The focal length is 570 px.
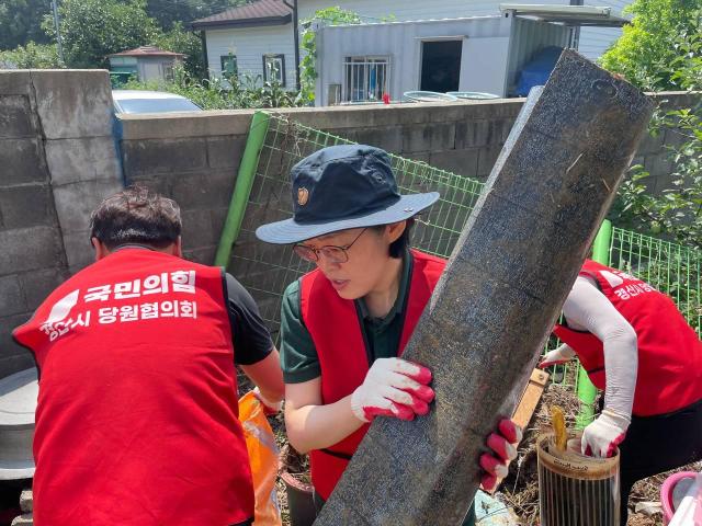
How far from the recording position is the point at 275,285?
4117mm

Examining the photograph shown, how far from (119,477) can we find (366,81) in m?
12.7

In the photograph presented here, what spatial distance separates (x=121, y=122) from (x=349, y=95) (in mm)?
11368

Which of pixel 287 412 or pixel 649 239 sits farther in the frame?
pixel 649 239

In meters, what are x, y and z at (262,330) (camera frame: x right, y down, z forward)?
(-0.33, 0.25, 2.12)

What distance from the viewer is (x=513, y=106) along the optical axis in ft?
17.1

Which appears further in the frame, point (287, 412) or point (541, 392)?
point (541, 392)

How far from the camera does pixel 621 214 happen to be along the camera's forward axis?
5.32 meters

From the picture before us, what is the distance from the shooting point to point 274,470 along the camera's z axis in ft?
7.64

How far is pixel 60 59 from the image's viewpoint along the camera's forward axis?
101 ft

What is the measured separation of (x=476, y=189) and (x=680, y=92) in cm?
378

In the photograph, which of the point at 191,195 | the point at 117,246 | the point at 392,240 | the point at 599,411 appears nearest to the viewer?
the point at 392,240

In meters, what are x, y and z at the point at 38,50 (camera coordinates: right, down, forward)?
(-19.91, -13.54, 36.09)

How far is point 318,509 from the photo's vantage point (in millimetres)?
2008

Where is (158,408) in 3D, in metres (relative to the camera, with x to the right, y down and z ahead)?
(-0.54, 0.41, 1.59)

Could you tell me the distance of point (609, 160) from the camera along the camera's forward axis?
3.37 ft

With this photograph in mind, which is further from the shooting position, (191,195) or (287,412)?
(191,195)

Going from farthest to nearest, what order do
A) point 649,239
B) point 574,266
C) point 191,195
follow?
point 649,239, point 191,195, point 574,266

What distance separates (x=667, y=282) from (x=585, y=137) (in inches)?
158

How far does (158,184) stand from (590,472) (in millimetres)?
2822

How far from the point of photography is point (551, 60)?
11.3m

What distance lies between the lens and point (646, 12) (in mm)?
9008

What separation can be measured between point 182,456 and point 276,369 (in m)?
0.68
